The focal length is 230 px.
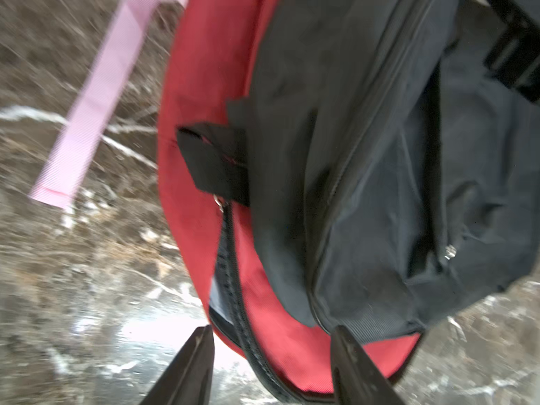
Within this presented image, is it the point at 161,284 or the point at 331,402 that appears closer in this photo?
the point at 331,402

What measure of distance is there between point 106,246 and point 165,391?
0.691 feet

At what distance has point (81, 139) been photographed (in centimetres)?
22.0

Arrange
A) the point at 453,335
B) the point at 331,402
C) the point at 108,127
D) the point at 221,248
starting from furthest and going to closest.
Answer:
the point at 453,335 > the point at 108,127 > the point at 331,402 > the point at 221,248

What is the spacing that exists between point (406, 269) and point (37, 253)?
0.334m

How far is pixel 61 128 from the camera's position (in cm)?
21.5

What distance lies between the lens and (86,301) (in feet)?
0.728

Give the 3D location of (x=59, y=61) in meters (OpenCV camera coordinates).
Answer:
(-0.192, -0.121, 0.215)

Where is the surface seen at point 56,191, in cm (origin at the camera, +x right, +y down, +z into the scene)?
(-19.4, -0.9, 21.4)

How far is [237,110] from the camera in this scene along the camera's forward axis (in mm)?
169

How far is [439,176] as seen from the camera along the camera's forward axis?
21.7 centimetres

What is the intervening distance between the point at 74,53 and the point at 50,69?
25 mm

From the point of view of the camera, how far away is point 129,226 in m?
0.234

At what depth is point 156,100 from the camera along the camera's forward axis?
0.797 feet

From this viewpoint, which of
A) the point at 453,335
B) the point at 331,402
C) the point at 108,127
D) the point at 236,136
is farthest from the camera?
the point at 453,335

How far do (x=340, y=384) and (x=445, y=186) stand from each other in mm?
215

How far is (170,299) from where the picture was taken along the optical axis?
24.7cm

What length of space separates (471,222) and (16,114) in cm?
44.4

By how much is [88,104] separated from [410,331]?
359 mm

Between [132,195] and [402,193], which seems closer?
[402,193]

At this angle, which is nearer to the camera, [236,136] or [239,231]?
[236,136]

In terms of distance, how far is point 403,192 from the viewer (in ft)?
0.697

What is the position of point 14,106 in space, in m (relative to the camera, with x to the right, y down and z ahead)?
(-0.222, -0.078, 0.204)
